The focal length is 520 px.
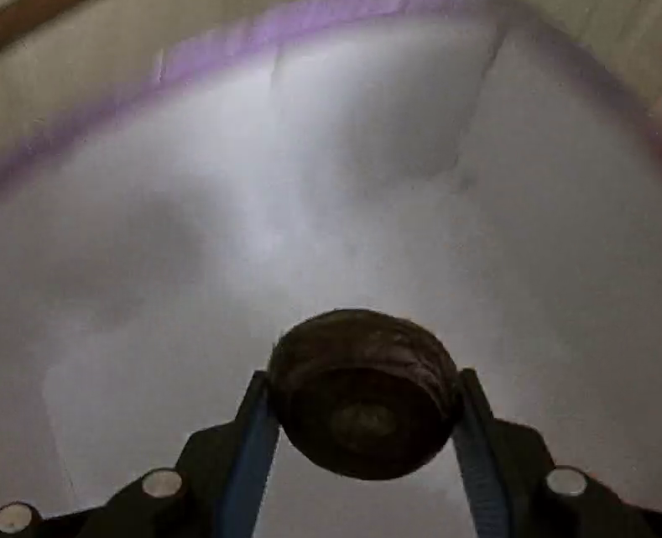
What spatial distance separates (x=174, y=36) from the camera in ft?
3.033

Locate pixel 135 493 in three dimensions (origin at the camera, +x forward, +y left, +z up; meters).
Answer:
(0.075, 0.033, -0.037)

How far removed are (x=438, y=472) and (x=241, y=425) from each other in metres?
0.134

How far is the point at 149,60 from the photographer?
0.899m

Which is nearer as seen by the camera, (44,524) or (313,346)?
(44,524)

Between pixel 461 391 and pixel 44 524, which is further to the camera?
pixel 461 391

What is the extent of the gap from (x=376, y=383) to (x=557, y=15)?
945 mm

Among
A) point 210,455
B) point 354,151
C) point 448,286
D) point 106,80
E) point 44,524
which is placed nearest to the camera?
point 44,524

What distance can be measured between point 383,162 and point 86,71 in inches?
36.51

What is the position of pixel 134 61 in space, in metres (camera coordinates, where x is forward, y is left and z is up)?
(0.898, 0.388, 0.399)

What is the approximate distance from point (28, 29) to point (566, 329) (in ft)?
4.012

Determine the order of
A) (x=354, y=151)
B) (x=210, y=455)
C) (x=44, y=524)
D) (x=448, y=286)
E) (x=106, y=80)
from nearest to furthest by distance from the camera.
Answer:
1. (x=44, y=524)
2. (x=210, y=455)
3. (x=354, y=151)
4. (x=448, y=286)
5. (x=106, y=80)

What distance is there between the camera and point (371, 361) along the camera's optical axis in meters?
0.101

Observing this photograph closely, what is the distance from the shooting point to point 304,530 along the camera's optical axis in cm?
19.2

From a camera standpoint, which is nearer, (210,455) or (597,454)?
(210,455)

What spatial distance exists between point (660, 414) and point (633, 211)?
0.294 ft

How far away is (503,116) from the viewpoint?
0.199 metres

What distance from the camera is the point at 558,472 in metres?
0.075

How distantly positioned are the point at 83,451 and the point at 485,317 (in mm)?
191

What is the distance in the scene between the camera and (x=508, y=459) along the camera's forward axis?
0.083 meters

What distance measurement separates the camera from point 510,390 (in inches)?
8.46

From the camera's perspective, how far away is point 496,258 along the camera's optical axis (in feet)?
0.775

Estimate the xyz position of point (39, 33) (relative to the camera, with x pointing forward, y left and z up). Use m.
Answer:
(0.955, 0.678, 0.527)
